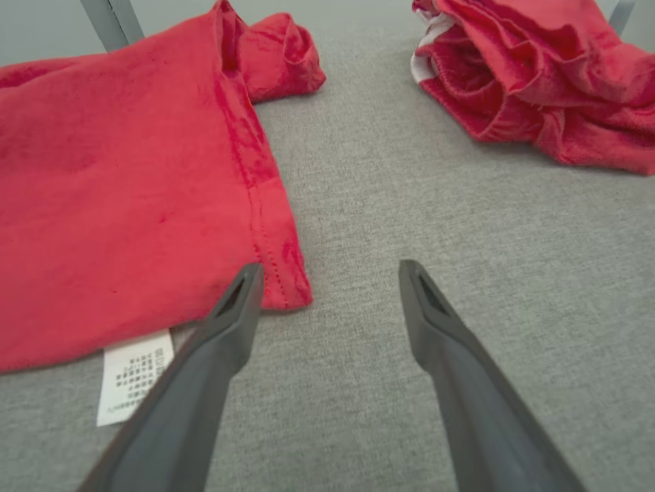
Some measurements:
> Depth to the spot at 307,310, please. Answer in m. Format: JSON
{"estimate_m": 0.130}
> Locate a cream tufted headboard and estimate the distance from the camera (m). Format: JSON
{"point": null, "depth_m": null}
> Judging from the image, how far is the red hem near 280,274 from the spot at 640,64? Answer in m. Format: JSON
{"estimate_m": 0.188}
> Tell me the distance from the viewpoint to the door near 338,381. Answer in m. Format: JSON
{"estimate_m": null}
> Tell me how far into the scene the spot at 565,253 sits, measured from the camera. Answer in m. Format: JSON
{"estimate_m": 0.145}
